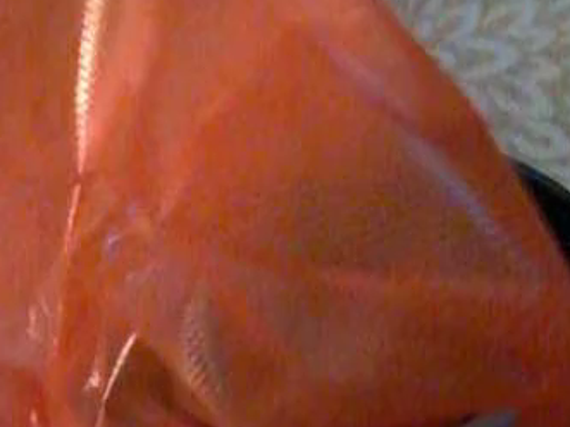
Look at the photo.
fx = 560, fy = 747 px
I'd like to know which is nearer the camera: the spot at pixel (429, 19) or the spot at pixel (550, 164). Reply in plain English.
Closer: the spot at pixel (550, 164)
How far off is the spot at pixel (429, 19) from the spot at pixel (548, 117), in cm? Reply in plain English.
That's roughly 15.1 cm.
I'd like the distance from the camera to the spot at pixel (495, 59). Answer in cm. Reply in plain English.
Its depth is about 57.0 cm.
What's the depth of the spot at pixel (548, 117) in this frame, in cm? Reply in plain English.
It's about 53.3 cm away.
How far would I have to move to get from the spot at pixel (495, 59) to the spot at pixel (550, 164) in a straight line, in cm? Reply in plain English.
~10.5 cm
